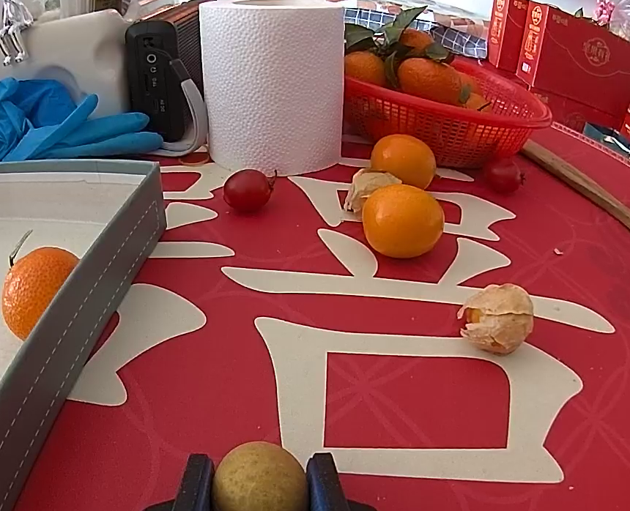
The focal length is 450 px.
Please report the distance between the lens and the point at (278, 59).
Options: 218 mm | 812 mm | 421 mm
218 mm
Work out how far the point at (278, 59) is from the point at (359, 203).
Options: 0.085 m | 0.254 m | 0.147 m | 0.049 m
0.085 m
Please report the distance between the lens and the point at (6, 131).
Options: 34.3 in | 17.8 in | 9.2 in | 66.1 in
9.2 in
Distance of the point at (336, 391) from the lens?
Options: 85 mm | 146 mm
146 mm
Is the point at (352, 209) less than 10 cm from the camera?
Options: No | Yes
No
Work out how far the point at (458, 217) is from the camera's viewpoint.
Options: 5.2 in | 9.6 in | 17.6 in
9.6 in
